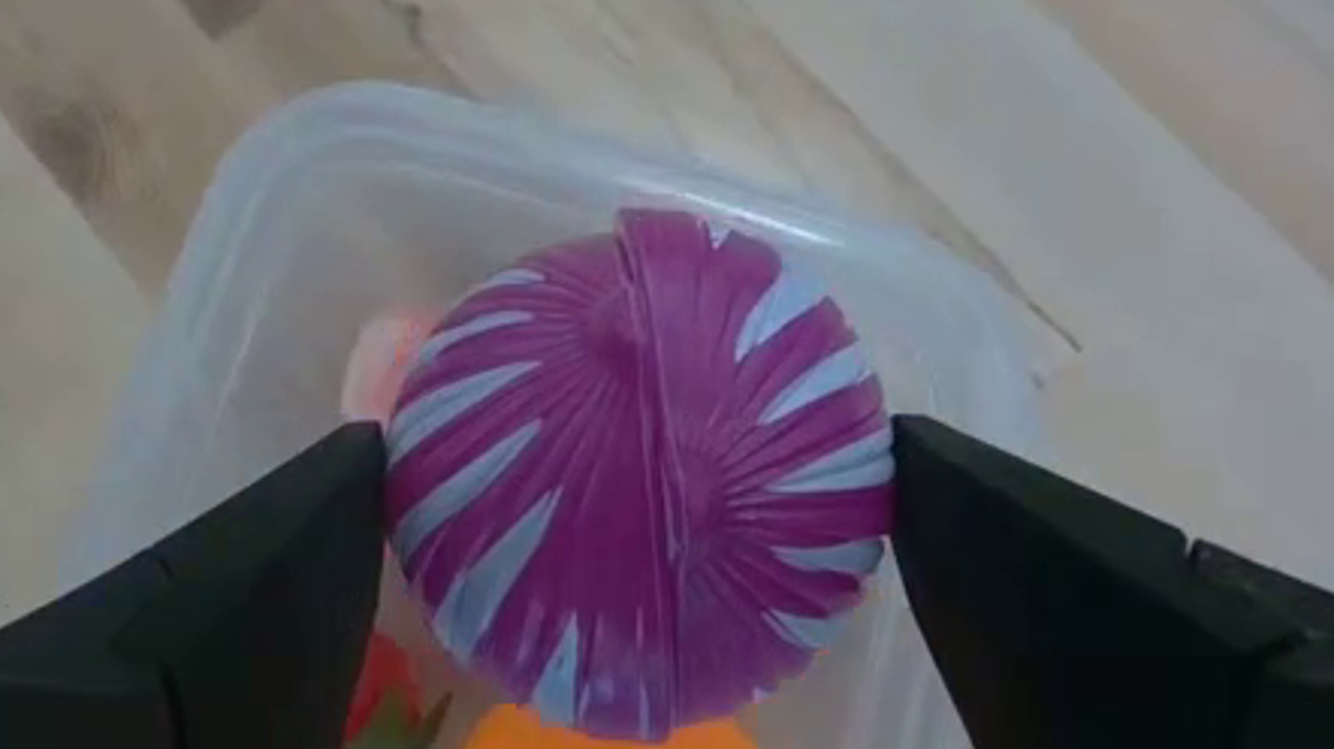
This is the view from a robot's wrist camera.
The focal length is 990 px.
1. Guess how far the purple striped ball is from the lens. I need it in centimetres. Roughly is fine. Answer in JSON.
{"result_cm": 9}
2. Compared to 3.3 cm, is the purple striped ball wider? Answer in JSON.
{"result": true}
